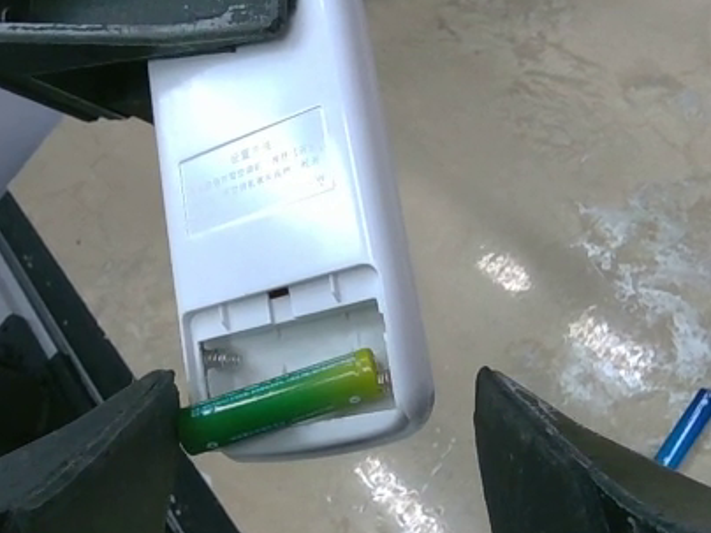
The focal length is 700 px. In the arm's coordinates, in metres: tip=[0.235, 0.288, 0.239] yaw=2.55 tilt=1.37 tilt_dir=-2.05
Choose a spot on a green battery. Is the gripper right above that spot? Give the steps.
Green battery: pixel (349, 380)
Spot straight below the gripper: (327, 385)
Offset right in the picture ≈ 0.012 m
Offset up in the picture ≈ -0.005 m
Picture right, in the arm's axes = (cos(yaw), sin(yaw)) = (cos(2.55), sin(2.55)) = (-0.830, 0.558)
Picture up, in the arm's axes = (-sin(yaw), cos(yaw)) = (-0.558, -0.830)
Move = offset right × picture right + offset up × picture up = 0.012 × (-0.830, 0.558) + (-0.005) × (-0.558, -0.830) = (-0.007, 0.011) m
New position = tip + move = (0.235, 0.288) + (-0.007, 0.011) = (0.228, 0.299) m
Distance to move = √((-0.007)² + 0.011²) = 0.013 m
Lined up (within 0.02 m)? 0.013 < 0.02, so yes
